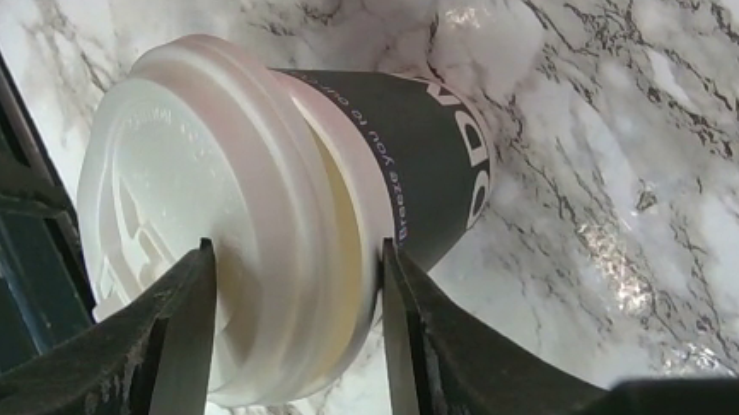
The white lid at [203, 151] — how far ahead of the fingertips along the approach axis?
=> 1.3 cm
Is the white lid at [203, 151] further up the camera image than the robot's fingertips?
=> yes
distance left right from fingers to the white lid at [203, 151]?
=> left by 1.9 cm
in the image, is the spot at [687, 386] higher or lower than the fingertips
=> lower
